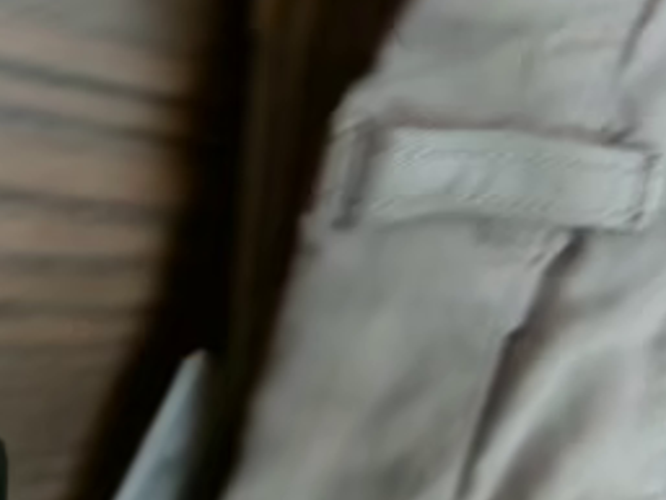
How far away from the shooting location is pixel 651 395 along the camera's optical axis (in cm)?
14.3

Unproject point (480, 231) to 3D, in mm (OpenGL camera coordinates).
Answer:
(19, 2, -105)

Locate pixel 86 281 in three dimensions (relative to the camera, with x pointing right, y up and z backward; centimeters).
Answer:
(-3.0, -0.4, -10.7)

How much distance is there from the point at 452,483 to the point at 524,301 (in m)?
0.028

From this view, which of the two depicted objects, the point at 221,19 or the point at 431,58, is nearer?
the point at 431,58

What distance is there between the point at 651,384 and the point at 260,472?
0.073 meters

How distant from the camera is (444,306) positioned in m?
0.108

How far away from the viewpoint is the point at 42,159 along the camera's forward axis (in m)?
0.100

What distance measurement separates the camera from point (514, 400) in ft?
0.404

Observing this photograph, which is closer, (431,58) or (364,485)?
(431,58)

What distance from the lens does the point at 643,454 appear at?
5.76 inches

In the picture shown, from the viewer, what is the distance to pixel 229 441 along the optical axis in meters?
0.110

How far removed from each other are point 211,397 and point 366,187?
0.119 feet

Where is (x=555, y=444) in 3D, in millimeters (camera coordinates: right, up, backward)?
(35, -30, -132)

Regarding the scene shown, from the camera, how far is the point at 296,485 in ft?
0.353

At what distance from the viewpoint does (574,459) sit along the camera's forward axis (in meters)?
0.135

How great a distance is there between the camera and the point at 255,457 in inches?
4.10

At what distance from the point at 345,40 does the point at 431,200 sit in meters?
0.021

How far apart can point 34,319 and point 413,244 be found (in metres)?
0.046

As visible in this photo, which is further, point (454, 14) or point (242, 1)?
point (242, 1)

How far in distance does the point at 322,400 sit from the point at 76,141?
0.141ft
